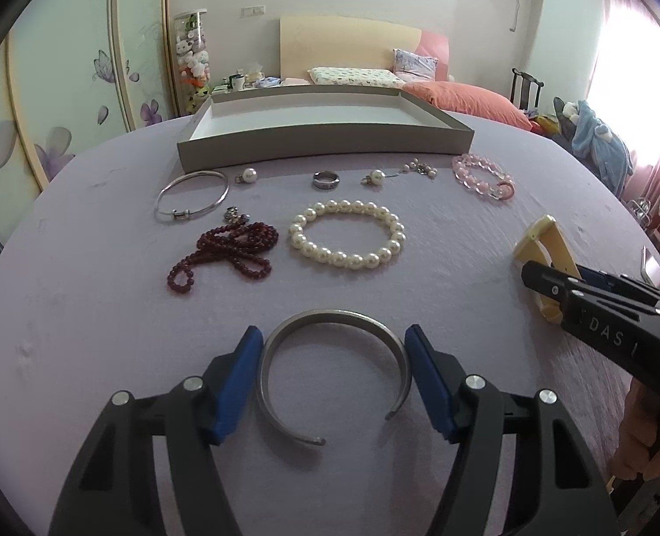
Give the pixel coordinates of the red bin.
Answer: no red bin in view
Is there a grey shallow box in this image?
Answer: yes
